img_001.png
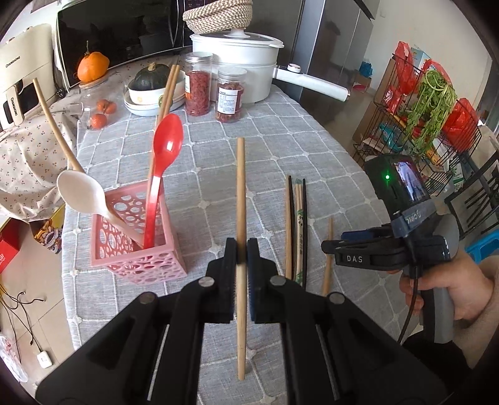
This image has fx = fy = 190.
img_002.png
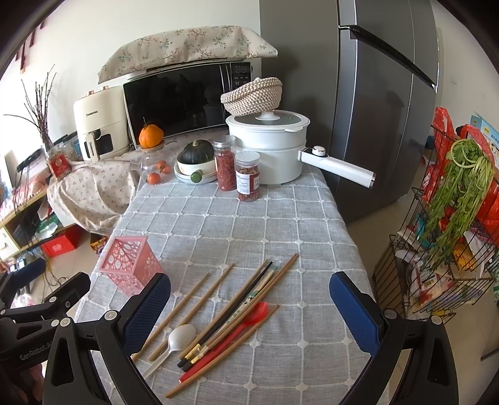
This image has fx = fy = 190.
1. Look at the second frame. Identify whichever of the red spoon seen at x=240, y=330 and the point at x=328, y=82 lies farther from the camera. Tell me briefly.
Farther: the point at x=328, y=82
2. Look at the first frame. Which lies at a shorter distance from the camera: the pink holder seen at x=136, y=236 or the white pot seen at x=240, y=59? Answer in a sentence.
I'd say the pink holder.
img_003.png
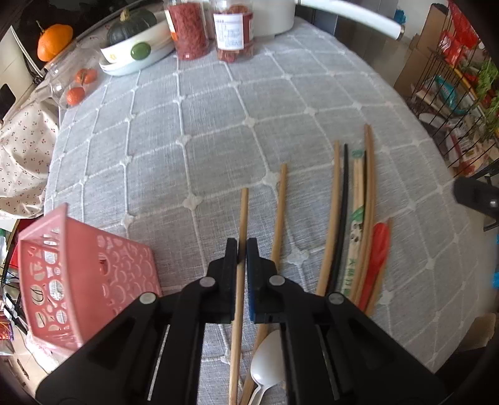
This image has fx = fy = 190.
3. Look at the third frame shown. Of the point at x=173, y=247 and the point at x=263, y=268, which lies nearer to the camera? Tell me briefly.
the point at x=263, y=268
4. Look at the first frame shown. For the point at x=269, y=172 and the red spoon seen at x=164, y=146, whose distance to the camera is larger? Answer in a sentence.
The point at x=269, y=172 is further.
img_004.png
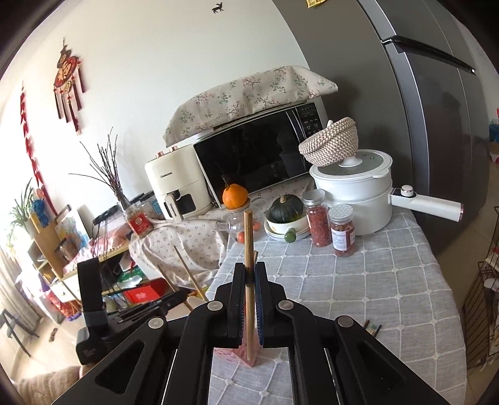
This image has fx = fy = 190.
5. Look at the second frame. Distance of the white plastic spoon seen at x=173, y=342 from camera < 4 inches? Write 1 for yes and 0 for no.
0
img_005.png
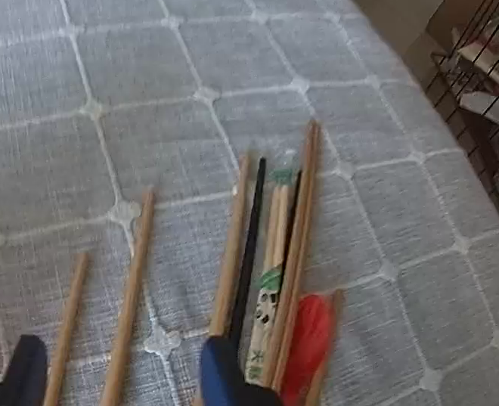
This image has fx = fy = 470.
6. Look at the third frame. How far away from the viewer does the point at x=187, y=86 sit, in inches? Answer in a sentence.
It's roughly 8.6 inches from the lens.
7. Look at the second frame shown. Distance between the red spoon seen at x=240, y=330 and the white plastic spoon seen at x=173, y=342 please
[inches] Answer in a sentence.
I'd say 4.1 inches.
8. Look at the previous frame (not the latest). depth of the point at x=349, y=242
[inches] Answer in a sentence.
It's 15.6 inches away.
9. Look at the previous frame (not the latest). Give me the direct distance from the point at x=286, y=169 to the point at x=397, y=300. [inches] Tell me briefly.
About 21.1 inches, straight-line.
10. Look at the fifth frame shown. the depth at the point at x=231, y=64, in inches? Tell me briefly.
About 12.2 inches.
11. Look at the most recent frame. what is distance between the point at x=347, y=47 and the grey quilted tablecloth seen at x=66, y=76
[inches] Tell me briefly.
Close to 8.7 inches.
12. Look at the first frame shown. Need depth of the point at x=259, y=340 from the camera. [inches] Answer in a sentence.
It's roughly 6.7 inches from the lens.
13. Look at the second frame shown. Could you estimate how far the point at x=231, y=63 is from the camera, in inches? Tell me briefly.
Roughly 19.2 inches from the viewpoint.
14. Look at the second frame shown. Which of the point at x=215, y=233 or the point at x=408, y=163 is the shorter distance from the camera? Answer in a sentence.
The point at x=215, y=233 is closer to the camera.
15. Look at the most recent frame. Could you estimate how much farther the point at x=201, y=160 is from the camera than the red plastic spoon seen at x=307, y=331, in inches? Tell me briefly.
Roughly 1.6 inches.
